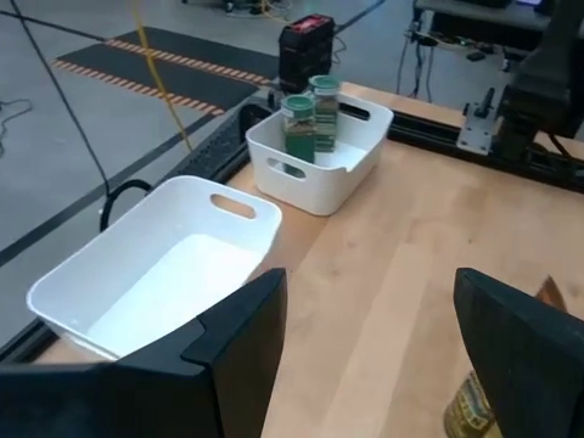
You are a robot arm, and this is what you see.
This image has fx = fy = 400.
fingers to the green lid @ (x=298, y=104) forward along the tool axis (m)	0.440
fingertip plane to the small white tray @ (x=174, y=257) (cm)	30.5
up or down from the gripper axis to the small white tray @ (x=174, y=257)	down
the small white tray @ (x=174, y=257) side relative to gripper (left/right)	left
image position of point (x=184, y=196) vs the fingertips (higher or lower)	higher
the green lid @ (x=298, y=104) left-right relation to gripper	left
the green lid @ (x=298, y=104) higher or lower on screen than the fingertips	higher
